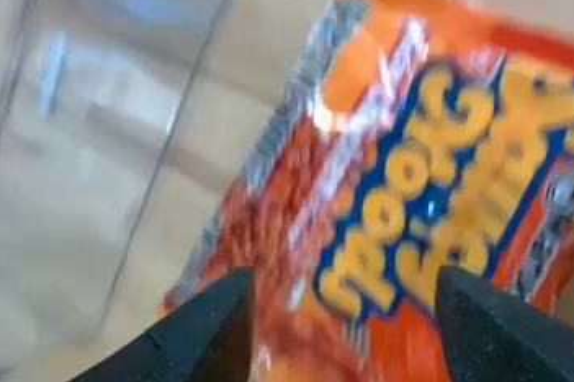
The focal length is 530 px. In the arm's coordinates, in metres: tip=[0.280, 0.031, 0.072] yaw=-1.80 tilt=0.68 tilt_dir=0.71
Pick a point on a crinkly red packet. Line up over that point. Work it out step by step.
Crinkly red packet: pixel (403, 358)
Where the gripper would land: (426, 278)
Error right in the picture ~ -0.006 m
Error up in the picture ~ -0.022 m
Picture right, in the arm's axes = (cos(yaw), sin(yaw)) = (cos(-1.80), sin(-1.80)) = (-0.227, -0.974)
Picture up, in the arm's axes = (-sin(yaw), cos(yaw)) = (0.974, -0.227)
Move = error right * picture right + error up * picture up = -0.006 * (-0.227, -0.974) + (-0.022) * (0.974, -0.227) = (-0.020, 0.011) m
Target = tip + move = (0.280, 0.031) + (-0.020, 0.011) = (0.260, 0.042) m
Length of the move = sqrt((-0.020)**2 + 0.011**2) = 0.023 m
Lined up before the move (within 0.02 m)? 0.023 >= 0.02, so no
